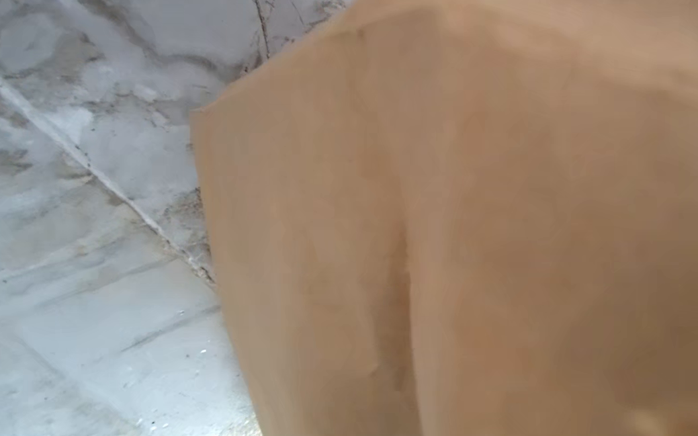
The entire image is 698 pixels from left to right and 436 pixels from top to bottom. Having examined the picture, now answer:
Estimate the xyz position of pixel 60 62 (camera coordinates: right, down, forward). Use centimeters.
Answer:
(-14.5, -7.7, 28.5)

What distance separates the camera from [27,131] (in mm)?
280

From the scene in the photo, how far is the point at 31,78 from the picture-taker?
0.281 meters

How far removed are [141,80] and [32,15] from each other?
5.2 cm

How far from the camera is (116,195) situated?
0.292 m

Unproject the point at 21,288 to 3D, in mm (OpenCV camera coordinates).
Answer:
(-161, 34, 279)

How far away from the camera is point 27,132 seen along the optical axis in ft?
0.918

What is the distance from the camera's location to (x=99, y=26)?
290mm

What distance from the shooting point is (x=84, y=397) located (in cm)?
28.7

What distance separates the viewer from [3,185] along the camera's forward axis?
10.90 inches

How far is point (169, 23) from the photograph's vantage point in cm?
30.1

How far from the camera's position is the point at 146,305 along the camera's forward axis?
29.7 cm

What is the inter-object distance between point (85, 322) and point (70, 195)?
65mm

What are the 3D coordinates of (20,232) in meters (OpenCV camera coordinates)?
(-0.161, 0.007, 0.279)

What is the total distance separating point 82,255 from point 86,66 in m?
0.096
